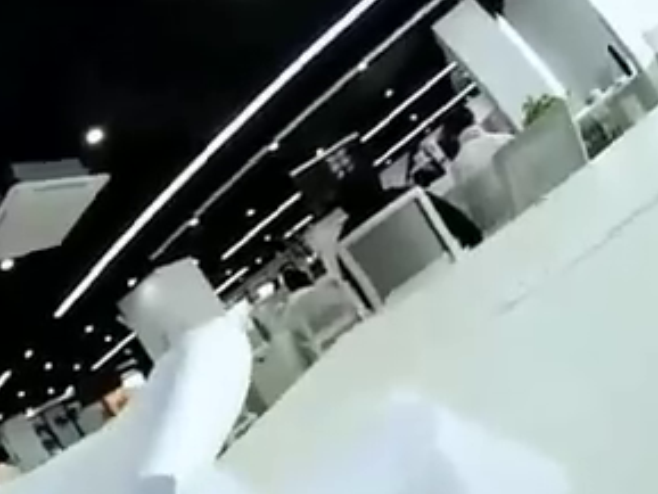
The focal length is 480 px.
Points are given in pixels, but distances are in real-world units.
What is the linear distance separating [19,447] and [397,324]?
5617mm

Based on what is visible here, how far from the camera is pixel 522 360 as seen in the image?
1.046ft

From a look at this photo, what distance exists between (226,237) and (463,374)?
21.238 feet

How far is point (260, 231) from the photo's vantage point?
6570 millimetres

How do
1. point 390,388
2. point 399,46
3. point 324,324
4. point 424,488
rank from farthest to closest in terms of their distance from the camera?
1. point 399,46
2. point 324,324
3. point 390,388
4. point 424,488

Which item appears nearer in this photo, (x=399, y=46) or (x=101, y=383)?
(x=101, y=383)

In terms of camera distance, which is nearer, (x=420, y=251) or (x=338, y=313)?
(x=420, y=251)

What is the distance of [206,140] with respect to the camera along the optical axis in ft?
14.790

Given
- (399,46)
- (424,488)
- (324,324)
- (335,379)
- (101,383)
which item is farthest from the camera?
(399,46)

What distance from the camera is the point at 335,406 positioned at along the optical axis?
21.45 inches

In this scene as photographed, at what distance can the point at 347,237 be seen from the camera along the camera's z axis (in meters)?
1.945

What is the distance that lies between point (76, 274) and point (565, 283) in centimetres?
548.5

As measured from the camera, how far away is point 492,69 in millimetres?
5295

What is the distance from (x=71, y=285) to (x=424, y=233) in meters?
4.526

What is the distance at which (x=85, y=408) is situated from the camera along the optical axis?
4676 millimetres

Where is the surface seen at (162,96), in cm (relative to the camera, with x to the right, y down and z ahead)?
(-125.1, -123.8, 355.9)

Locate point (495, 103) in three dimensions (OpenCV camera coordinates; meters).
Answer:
(2.093, -1.719, 5.396)

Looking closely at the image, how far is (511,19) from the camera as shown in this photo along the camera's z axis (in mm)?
5905

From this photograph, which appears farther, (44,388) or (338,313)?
(44,388)

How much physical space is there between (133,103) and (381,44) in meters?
3.235

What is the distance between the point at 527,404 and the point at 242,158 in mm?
5687

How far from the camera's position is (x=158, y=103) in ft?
11.752

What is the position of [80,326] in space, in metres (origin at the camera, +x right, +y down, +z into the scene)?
(-3.067, 0.972, 5.338)
